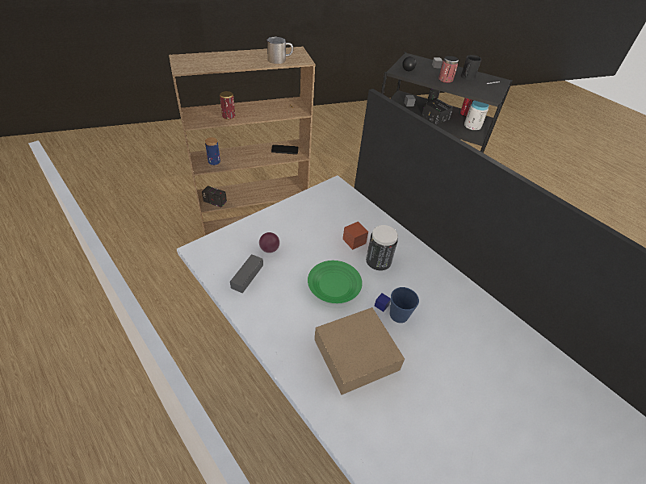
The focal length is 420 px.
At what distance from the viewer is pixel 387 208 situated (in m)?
1.706

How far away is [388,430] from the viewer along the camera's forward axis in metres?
0.997

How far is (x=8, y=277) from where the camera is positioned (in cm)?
236.7

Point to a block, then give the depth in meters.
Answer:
[355, 235], 1.362 meters

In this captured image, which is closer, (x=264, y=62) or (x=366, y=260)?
(x=366, y=260)

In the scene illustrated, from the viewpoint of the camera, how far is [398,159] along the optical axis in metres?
1.534

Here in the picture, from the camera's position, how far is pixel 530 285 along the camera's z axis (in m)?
1.312

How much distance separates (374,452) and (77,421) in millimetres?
1535

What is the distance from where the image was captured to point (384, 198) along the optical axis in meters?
1.690

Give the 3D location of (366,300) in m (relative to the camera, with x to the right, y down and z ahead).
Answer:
(0.129, 0.175, 1.255)

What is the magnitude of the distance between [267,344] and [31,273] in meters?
1.973

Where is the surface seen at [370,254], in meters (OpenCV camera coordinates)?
(0.147, 0.039, 1.309)

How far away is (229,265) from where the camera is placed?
4.308 feet

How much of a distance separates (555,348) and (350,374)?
2.013ft

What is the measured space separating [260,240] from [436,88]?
1.230 m

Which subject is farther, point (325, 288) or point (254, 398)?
point (254, 398)

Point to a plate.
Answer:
(334, 281)

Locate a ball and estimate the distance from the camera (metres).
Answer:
(269, 242), 1.314 metres

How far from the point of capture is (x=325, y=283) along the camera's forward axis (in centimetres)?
128.4
